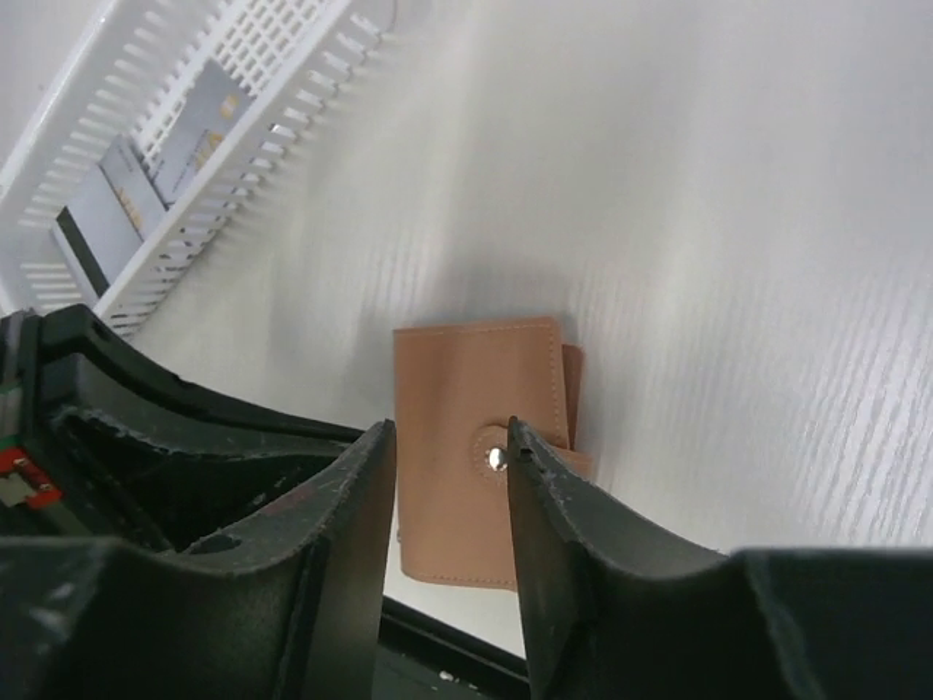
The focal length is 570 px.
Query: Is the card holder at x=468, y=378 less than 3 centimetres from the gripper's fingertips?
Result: no
